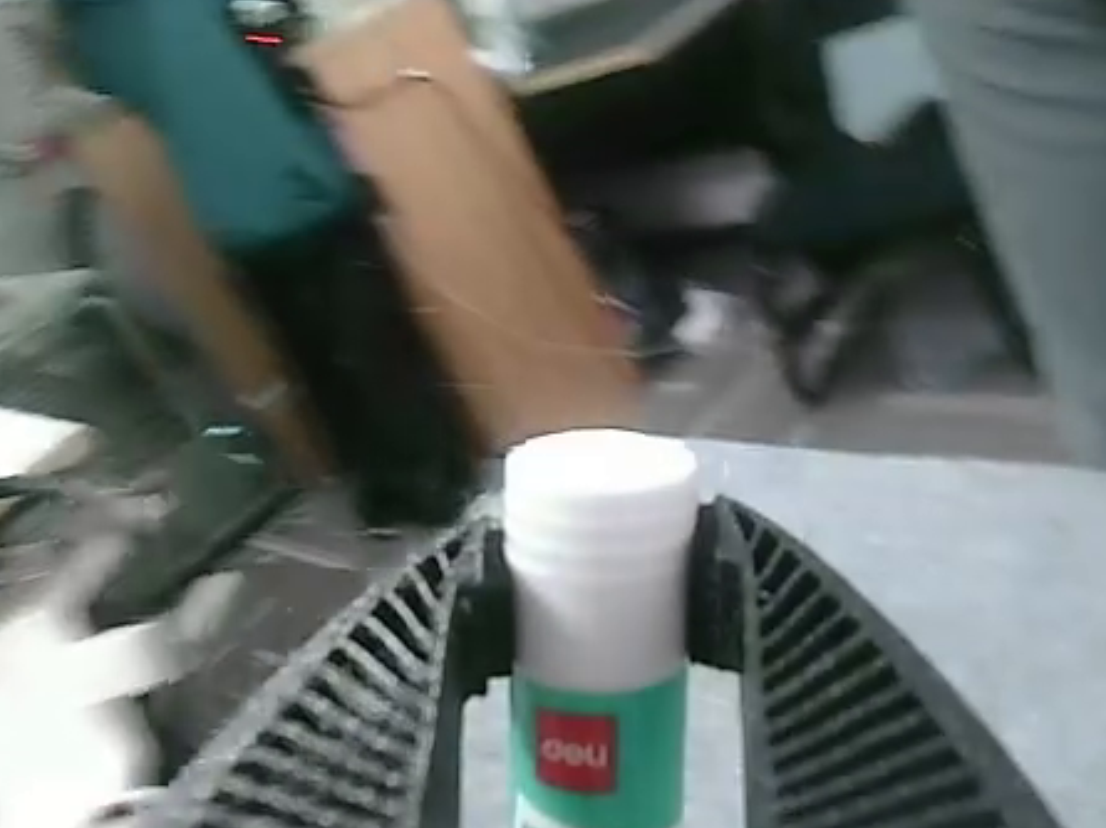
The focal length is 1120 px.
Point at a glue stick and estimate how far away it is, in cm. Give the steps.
Location: (596, 655)
Edge pixels: (512, 716), (685, 716)
Size in the image = 685 − 512 = 173 px
Real size ≈ 2.0 cm
Depth = focal length × real size ÷ size in the image = 1120 × 2.0 ÷ 173 = 12.9 cm
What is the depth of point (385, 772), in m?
0.094
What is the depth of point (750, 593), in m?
0.118
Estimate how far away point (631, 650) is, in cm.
12.6
